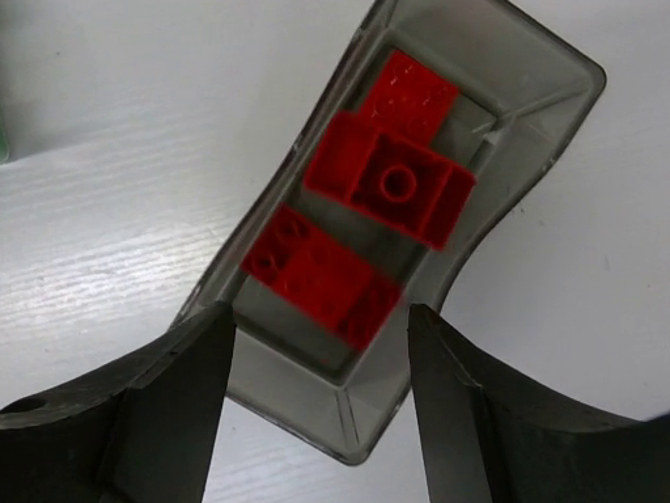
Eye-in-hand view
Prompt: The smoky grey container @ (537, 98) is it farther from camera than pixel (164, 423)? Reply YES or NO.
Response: YES.

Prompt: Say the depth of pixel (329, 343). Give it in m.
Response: 0.236 m.

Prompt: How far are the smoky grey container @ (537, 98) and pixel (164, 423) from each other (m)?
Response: 0.185 m.

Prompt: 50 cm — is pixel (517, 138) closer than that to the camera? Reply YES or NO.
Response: YES.

